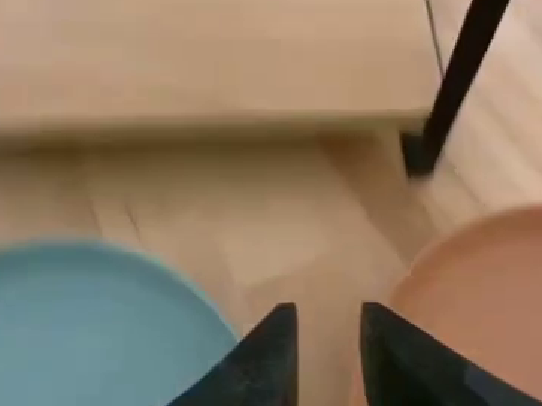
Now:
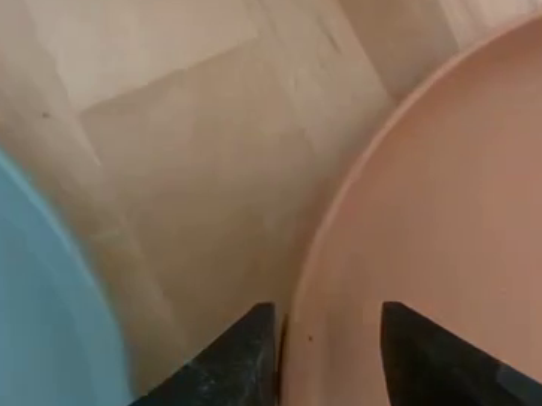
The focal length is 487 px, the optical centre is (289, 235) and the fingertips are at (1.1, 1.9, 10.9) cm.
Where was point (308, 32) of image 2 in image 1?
[362, 245]
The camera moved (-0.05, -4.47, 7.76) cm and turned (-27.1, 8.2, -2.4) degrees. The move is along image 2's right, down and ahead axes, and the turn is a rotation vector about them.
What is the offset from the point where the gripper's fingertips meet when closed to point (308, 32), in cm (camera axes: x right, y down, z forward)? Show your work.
In image 1: (362, 245)
Lens distortion: small
With the camera's turn undone = (362, 245) rotated by (27.1, -8.2, 2.4) degrees = (299, 1)
Disparity in y = 1 − 32 = -31 px
Pixels from centre = 1 − 235 = -234 px
Depth = (focal length × move down − pixels from centre × move ahead) / disparity = (487 × (-4.47) − (-234) × 7.76) / (-31) = (-2176.89 − (-1815.84)) / (-31) = -361.05 / (-31) = 11.6 cm
Right of the camera = (x − centre x) × depth / focal length = (308 − 289) × 11.6 / 487 = 0.5 cm
Down from the camera = (y − centre y) × depth / focal length = (32 − 235) × 11.6 / 487 = -4.8 cm
Offset = (right, down, depth) − fingertips = (0.5, -4.8, 11.6) − (1.1, 1.9, 10.9) = (-0.6, -6.7, 0.7) cm
Between the fingers? no
